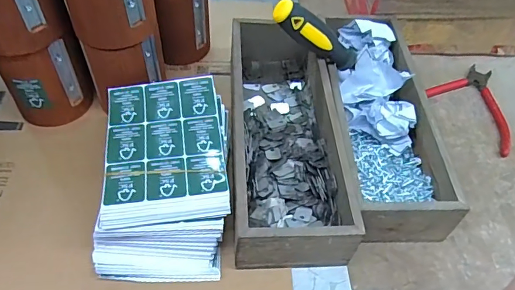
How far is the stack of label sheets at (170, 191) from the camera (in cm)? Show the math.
Edge pixels: (161, 81), (161, 282)
True size ≈ 18.7 cm
Size in pixels = 282 − 81 = 201 px
Focal length ≈ 420 px
Depth = focal length × true size ÷ size in pixels = 420 × 18.7 ÷ 201 = 39.1 cm
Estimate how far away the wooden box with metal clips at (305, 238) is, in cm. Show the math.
Edge pixels: (272, 21), (276, 267)
True size ≈ 26.1 cm
Size in pixels = √((276 − 272)² + (267 − 21)²) = 246 px
Depth = focal length × true size ÷ size in pixels = 420 × 26.1 ÷ 246 = 44.6 cm
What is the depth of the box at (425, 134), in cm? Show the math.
Edge pixels: (373, 18), (419, 241)
True size ≈ 24.9 cm
Size in pixels = √((419 − 373)² + (241 − 18)²) = 228 px
Depth = focal length × true size ÷ size in pixels = 420 × 24.9 ÷ 228 = 45.9 cm
